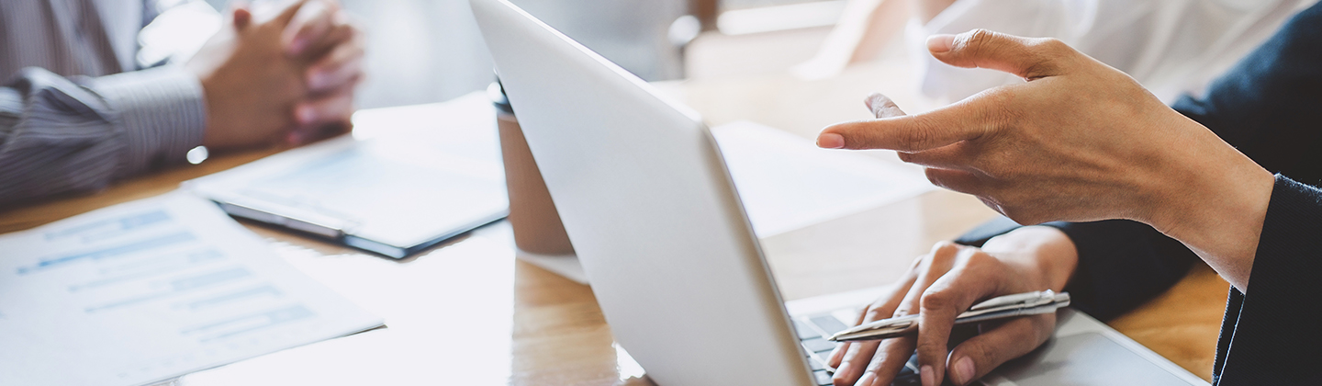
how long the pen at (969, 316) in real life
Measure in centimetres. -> 13.3
